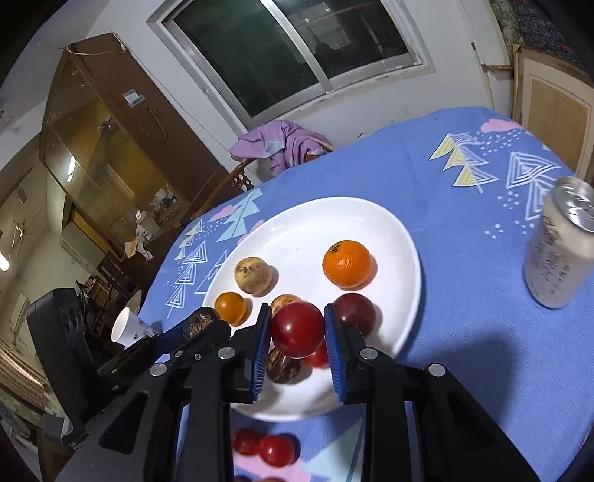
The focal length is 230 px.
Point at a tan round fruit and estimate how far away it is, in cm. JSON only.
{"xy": [252, 271], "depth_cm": 26.0}
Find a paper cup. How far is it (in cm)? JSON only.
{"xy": [129, 328], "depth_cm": 29.6}
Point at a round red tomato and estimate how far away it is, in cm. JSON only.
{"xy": [297, 325], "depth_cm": 11.4}
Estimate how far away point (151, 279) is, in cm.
149.9
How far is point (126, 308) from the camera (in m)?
0.328
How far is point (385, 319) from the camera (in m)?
0.177
